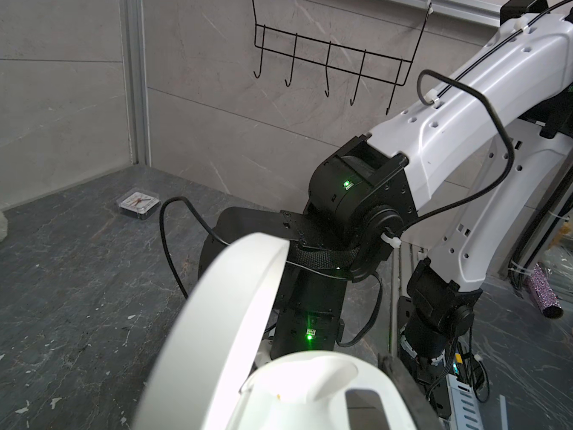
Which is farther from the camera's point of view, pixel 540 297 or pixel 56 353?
pixel 540 297

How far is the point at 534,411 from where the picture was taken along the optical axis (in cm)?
36.9

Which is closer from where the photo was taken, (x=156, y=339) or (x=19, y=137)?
(x=156, y=339)

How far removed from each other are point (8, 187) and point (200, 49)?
1.505 feet

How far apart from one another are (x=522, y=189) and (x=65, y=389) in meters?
0.539

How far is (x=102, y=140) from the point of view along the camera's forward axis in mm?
759

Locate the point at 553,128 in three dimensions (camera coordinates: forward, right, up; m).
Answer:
(0.244, 0.260, 0.079)

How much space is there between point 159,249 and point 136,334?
0.571 feet

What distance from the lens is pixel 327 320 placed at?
242mm

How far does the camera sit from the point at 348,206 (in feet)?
0.670

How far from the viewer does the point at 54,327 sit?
400mm

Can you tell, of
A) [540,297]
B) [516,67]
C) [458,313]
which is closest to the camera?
[516,67]

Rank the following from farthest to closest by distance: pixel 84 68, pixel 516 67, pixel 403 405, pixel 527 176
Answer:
pixel 84 68
pixel 527 176
pixel 516 67
pixel 403 405

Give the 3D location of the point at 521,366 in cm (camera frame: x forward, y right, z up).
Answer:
(43.2, 39.9, -24.0)

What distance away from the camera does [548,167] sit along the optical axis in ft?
0.880

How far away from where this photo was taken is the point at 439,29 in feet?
1.674

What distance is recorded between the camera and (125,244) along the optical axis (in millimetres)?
552

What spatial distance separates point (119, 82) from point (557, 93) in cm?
85.8

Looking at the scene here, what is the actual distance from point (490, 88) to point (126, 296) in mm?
509

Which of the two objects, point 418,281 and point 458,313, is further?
point 418,281

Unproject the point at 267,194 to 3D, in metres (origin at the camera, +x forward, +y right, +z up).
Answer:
(0.799, -0.044, 0.054)

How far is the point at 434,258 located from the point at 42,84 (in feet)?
2.495

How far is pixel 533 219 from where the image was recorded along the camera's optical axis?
1.884ft
